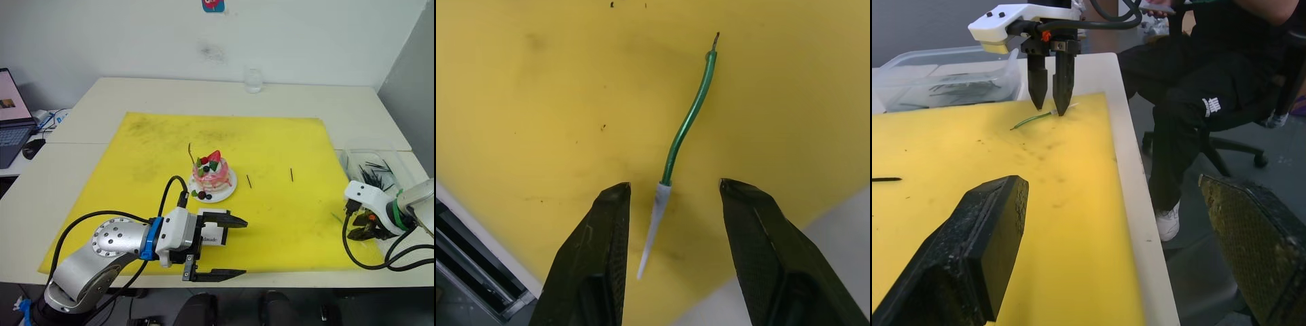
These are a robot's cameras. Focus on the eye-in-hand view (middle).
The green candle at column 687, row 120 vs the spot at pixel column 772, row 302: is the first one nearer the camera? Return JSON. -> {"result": false}
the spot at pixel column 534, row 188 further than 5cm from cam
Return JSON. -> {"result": true}
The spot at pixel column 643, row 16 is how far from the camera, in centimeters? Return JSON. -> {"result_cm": 9.1}
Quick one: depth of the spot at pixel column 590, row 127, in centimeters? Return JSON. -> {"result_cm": 10.3}
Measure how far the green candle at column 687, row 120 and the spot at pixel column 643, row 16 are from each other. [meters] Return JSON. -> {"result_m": 0.039}
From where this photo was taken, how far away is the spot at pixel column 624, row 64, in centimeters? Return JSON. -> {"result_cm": 9.5}
